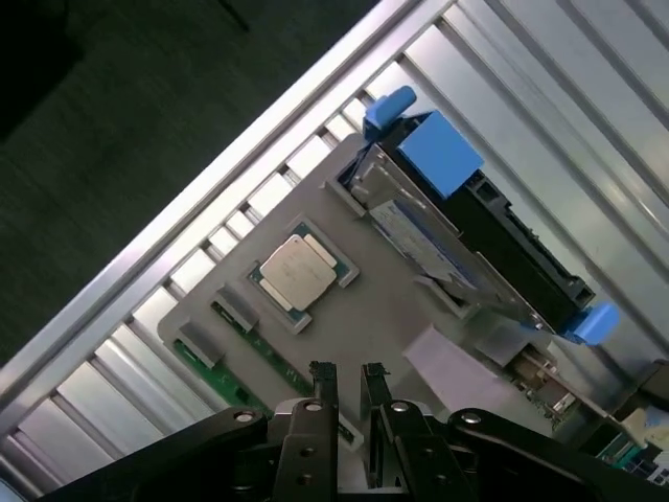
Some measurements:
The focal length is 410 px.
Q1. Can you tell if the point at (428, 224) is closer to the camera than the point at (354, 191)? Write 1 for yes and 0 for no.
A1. 1

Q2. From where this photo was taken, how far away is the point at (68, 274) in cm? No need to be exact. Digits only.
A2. 113

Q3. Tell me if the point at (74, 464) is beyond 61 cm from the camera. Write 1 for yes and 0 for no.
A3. 0

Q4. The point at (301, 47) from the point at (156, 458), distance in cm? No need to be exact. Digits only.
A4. 122

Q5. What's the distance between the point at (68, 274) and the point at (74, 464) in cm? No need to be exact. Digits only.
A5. 99

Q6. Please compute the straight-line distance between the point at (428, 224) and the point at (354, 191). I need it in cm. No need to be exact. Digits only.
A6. 8

